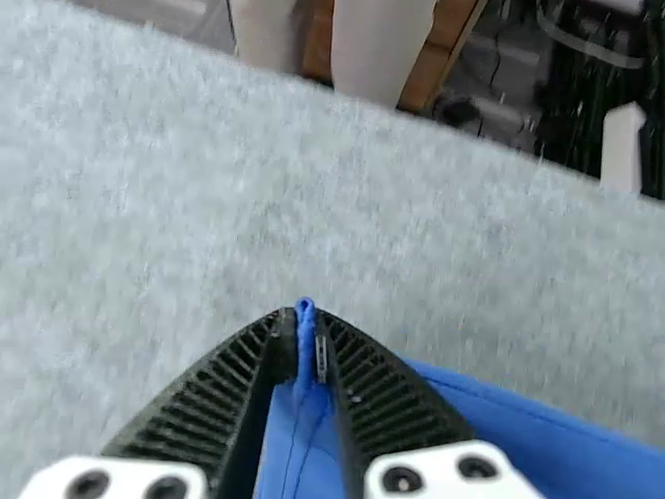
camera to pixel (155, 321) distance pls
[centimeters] 27.1 cm
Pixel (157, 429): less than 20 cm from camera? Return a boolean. True
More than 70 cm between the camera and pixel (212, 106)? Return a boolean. False
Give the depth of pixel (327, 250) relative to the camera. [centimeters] 29.3 cm
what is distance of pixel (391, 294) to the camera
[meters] 0.283 m
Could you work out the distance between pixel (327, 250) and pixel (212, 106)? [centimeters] 12.8 cm
